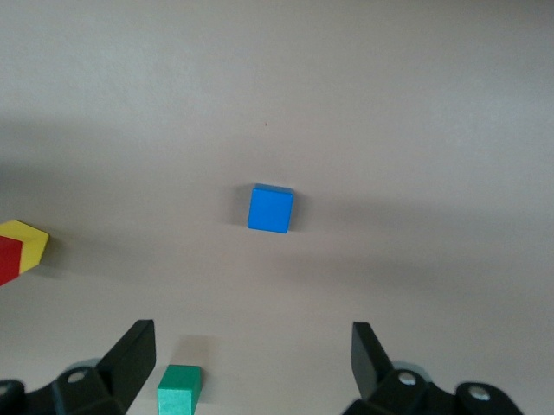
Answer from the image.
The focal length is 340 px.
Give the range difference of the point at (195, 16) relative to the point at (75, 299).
-3.0 in
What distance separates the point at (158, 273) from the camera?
18.5 in
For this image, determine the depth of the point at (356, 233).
18.1 in
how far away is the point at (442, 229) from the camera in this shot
18.1 in
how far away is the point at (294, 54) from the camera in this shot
16.2 in
